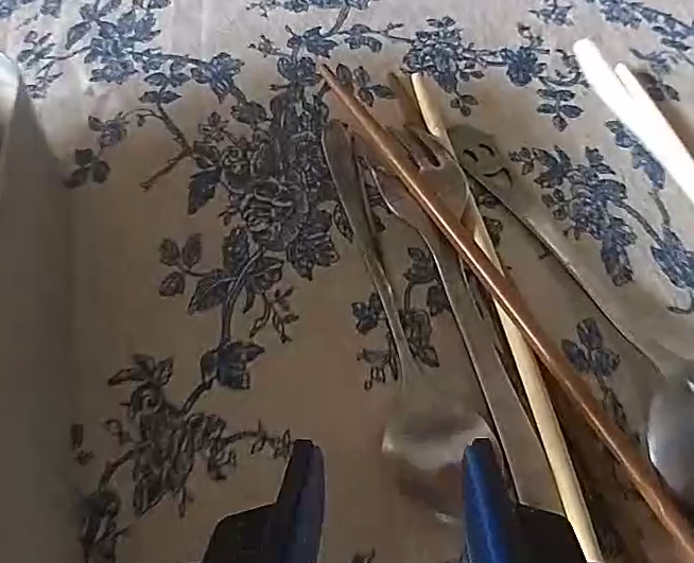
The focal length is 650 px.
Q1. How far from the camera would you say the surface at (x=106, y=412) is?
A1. 17.2 centimeters from the camera.

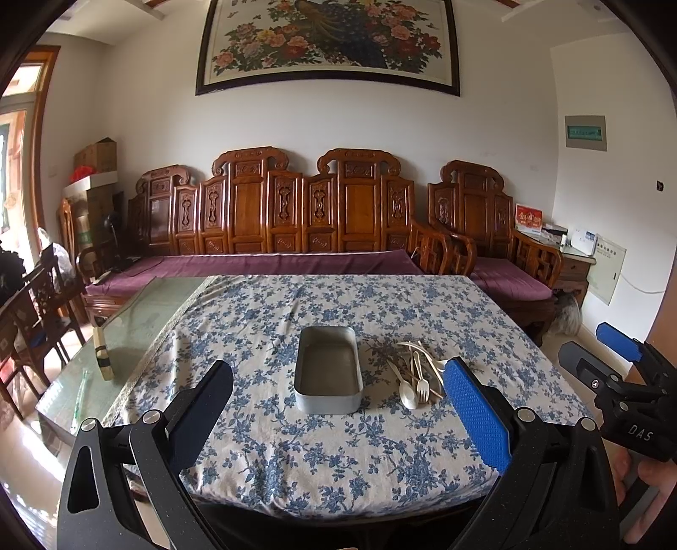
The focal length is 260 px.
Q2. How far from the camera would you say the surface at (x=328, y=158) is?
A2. 146.3 centimeters from the camera.

